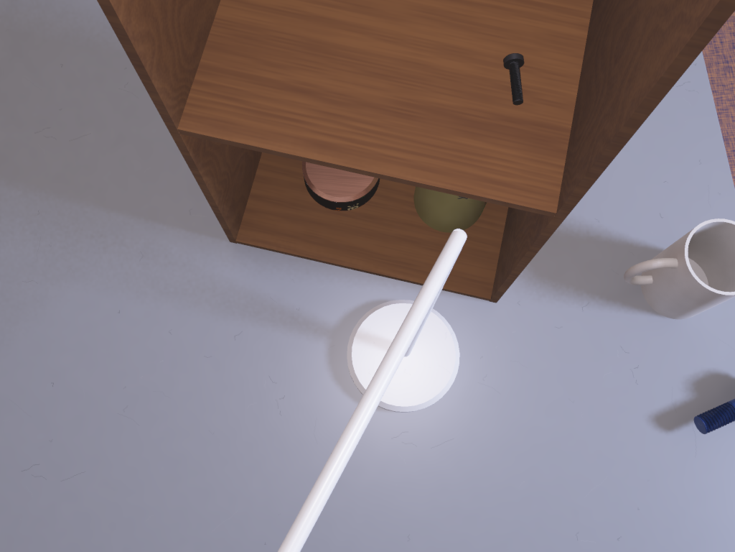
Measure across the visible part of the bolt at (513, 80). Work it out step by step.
Physical size ≈ 3.8 cm
Edges: (513, 53), (513, 103)
Size in pixels = 103 − 53 = 50 px
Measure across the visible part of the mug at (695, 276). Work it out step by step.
Physical size ≈ 7.2 cm
Edges: (674, 242), (714, 305)
Size in pixels = √((714 − 674)² + (305 − 242)²) = 75 px
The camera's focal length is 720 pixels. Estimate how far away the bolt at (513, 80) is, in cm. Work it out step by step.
Depth = focal length × physical size / size in pixels = 720 × 3.8 / 50 = 54.7 cm
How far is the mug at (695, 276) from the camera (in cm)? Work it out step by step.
Depth = focal length × physical size / size in pixels = 720 × 7.2 / 75 = 69.1 cm
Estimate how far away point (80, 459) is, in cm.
72.8
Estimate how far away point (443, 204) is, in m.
0.709
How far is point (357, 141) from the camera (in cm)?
52.8
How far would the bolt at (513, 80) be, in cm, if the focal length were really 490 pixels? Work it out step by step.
Depth = focal length × physical size / size in pixels = 490 × 3.8 / 50 = 37.2 cm
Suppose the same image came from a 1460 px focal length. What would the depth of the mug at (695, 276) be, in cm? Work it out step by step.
Depth = focal length × physical size / size in pixels = 1460 × 7.2 / 75 = 140.2 cm
